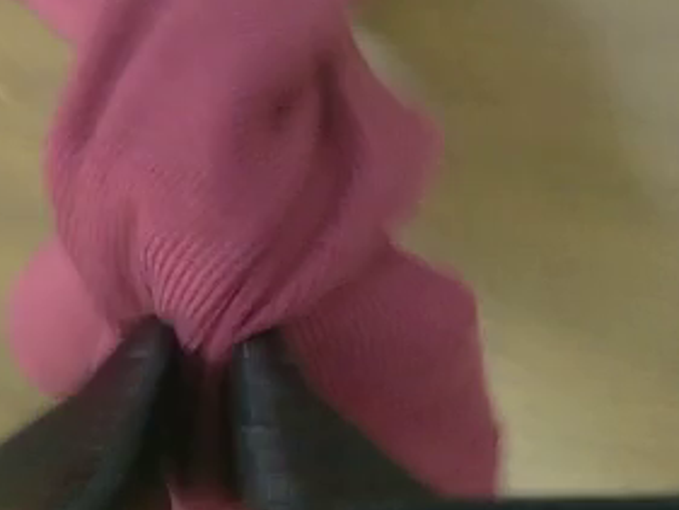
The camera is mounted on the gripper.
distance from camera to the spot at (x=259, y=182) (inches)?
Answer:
5.4 in
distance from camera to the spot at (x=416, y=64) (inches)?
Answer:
15.6 in
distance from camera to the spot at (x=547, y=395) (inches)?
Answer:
15.2 in
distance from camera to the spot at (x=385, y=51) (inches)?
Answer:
15.8 in
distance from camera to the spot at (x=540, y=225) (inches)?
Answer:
15.1 in
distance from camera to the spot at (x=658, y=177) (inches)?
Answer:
14.4 in
